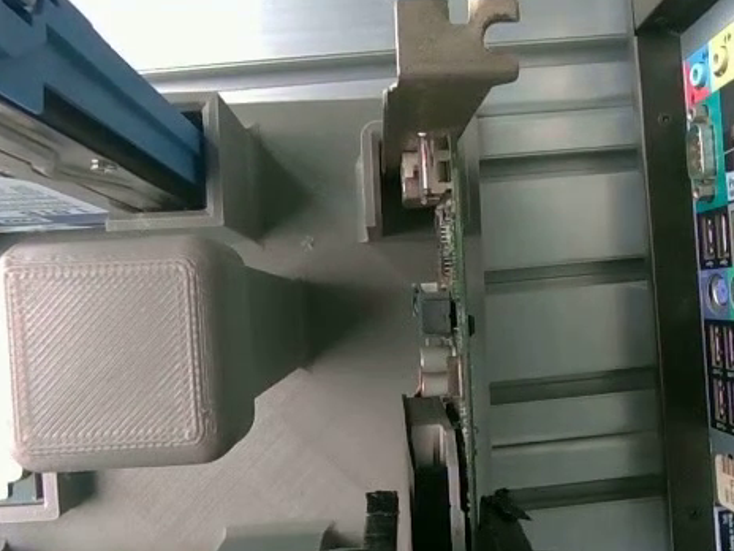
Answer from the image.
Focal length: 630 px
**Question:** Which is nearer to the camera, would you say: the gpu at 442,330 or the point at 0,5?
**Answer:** The point at 0,5

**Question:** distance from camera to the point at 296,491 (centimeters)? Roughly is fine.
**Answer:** Approx. 21 cm

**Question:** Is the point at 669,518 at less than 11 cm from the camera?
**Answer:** No

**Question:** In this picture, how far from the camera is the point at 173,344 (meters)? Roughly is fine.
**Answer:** Approx. 0.08 m

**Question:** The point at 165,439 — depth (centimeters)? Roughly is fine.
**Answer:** Approx. 8 cm

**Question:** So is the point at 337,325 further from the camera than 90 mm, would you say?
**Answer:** Yes

